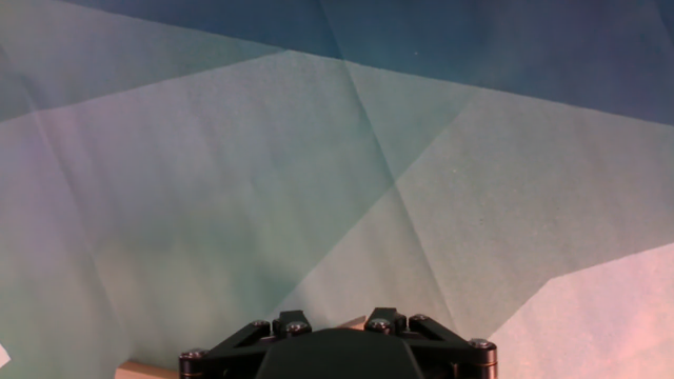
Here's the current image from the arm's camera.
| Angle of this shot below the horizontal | 88 degrees |
